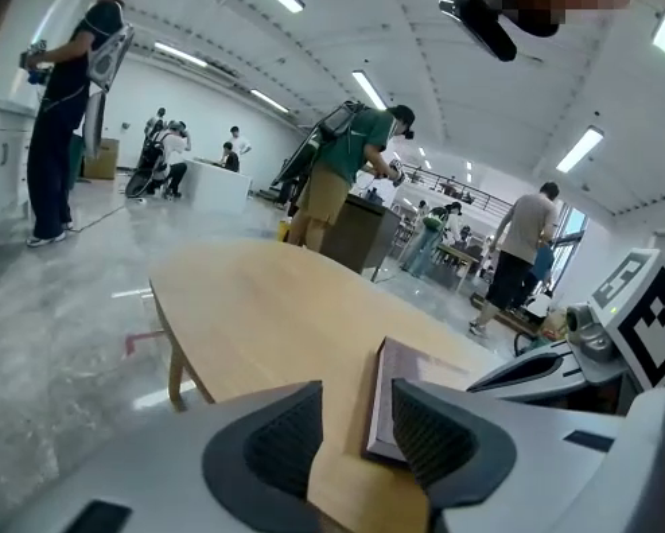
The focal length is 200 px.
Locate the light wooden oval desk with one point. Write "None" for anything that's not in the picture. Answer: 267,307
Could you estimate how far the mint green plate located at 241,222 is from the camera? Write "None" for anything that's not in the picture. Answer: None
